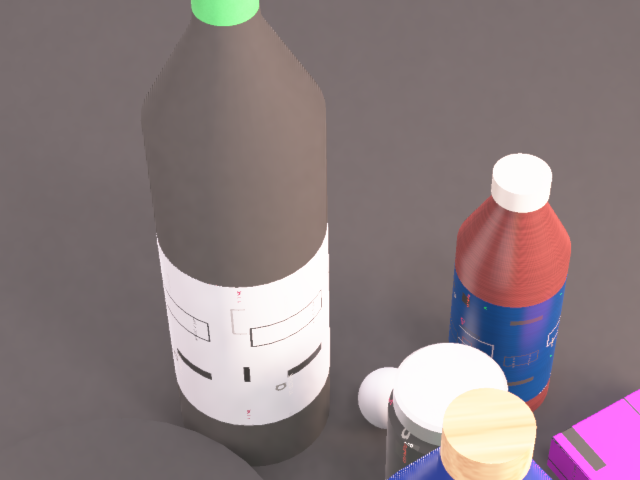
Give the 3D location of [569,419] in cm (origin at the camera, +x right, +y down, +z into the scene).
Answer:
(14.6, 10.5, 84.9)

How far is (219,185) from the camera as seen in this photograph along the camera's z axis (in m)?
0.665

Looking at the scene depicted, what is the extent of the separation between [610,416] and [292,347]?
19.0 centimetres

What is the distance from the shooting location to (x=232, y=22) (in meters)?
0.632

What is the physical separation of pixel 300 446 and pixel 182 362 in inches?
3.62

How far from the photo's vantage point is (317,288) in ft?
2.462

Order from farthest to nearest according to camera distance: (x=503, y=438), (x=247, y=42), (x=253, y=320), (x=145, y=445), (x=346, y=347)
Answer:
(x=346, y=347) > (x=145, y=445) > (x=253, y=320) > (x=247, y=42) > (x=503, y=438)

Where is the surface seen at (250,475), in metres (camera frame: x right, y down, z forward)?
(-0.038, 0.130, 0.800)

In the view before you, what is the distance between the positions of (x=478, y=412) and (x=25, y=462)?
1.346ft

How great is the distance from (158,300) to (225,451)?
0.141m

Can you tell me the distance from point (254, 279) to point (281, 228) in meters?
0.034

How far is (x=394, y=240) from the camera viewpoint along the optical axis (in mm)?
948

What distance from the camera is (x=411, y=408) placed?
71.4 cm

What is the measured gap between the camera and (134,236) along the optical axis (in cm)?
95.4

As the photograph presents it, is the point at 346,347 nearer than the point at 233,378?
No

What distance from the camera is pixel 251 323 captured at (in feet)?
2.415

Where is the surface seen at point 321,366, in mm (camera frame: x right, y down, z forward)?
(1, 70, 802)

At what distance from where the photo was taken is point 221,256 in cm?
70.0

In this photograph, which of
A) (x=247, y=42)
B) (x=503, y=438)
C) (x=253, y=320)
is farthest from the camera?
(x=253, y=320)

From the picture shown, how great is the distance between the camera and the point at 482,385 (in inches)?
28.48

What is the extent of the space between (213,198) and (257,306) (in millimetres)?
79

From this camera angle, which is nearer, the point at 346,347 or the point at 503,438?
the point at 503,438

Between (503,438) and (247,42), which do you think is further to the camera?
(247,42)
